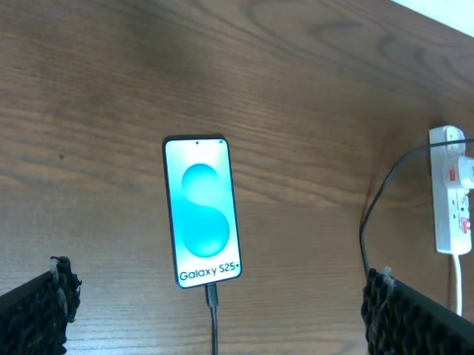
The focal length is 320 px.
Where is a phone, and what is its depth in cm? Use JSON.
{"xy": [197, 162], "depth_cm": 34.7}
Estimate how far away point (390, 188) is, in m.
0.48
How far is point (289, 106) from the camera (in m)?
0.42
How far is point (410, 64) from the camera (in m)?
0.53
